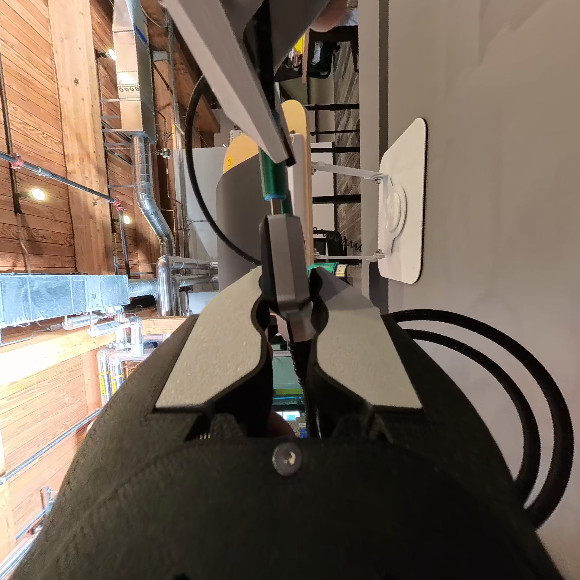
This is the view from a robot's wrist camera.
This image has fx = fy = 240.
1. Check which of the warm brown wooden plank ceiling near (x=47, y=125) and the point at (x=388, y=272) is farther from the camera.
warm brown wooden plank ceiling near (x=47, y=125)
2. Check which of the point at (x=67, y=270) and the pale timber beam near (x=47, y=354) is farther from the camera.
point at (x=67, y=270)
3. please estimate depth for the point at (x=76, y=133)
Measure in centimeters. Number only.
276.3
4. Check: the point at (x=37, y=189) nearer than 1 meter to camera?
No
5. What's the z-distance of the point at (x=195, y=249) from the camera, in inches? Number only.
187.3
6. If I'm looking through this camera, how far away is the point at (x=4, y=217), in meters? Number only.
2.197
